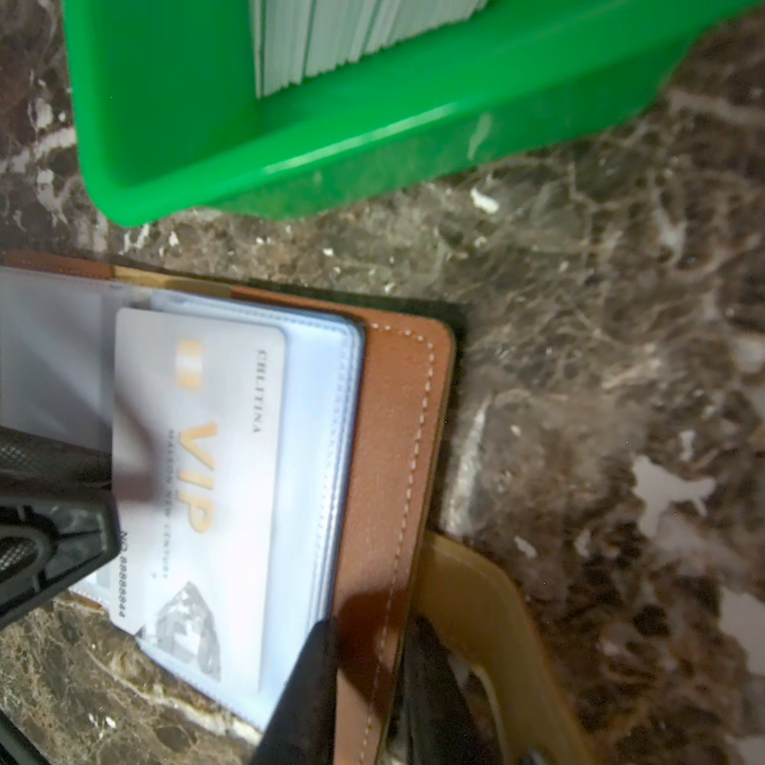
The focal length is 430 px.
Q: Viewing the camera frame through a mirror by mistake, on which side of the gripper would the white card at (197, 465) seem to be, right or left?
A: right
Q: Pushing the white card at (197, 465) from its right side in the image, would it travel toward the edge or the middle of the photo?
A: the edge
